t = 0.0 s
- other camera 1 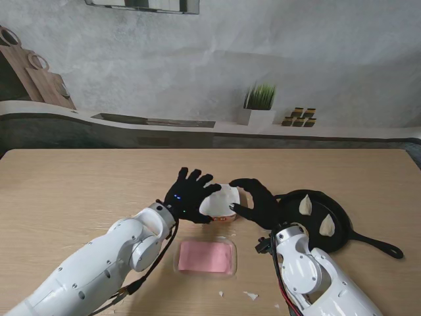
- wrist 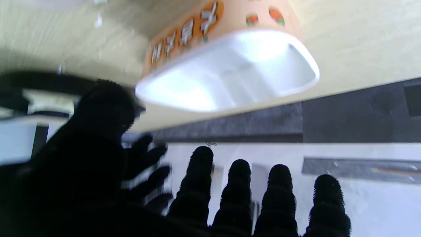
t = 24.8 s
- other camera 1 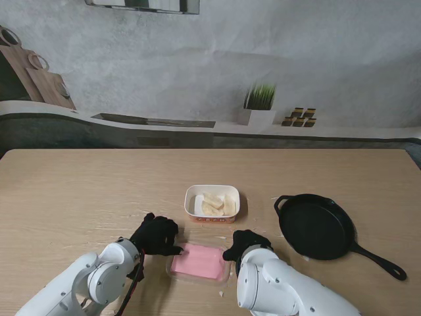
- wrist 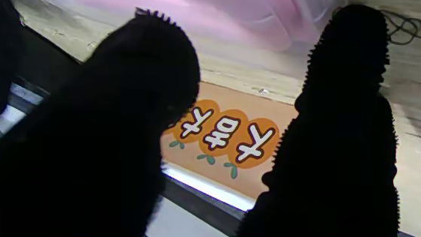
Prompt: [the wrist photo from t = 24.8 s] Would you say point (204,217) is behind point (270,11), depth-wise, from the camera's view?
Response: Yes.

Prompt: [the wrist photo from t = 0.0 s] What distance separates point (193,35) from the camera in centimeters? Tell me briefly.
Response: It's roughly 13.0 cm from the lens.

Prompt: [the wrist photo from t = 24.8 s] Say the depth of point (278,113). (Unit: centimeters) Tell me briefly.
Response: Roughly 22.0 cm from the viewpoint.

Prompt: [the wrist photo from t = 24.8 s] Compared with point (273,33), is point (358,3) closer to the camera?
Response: Yes.

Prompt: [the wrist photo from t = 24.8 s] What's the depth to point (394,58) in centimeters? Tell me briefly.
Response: It's 11.1 cm away.

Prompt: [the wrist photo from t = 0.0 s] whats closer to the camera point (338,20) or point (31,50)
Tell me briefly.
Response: It's point (338,20).

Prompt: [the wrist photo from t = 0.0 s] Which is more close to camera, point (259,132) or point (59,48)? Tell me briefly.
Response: It's point (59,48).

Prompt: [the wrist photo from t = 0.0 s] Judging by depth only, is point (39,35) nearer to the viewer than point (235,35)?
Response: No.

